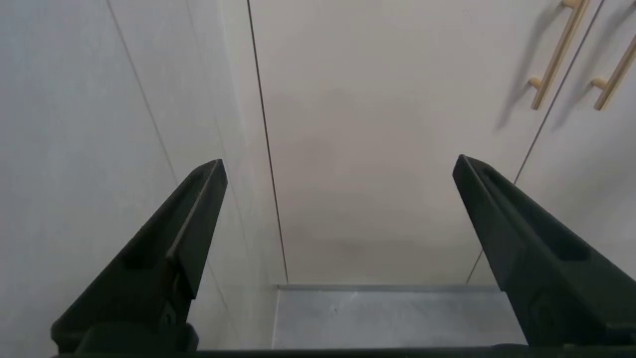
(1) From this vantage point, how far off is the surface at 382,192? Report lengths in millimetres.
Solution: approx. 635 millimetres
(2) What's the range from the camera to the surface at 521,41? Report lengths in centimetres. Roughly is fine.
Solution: approx. 46 centimetres
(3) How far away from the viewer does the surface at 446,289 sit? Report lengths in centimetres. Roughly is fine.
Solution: approx. 82 centimetres
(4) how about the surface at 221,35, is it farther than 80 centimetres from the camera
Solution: no
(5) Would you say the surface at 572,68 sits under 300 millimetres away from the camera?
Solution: no
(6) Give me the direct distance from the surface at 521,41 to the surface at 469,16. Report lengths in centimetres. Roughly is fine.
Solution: approx. 9 centimetres
